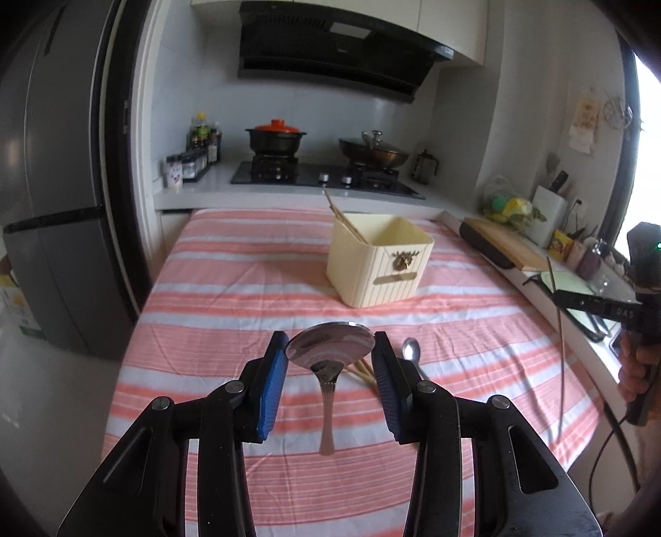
Could you tell me the width of the cream utensil box @ column 382, row 271?
177 mm
How far apart, point to point, are the pink striped cloth @ column 239, row 276 and the cream utensil box @ column 382, row 271?
259 mm
What's farther from the viewpoint: the steel spoon @ column 409, row 347 or the pink striped cloth?
The pink striped cloth
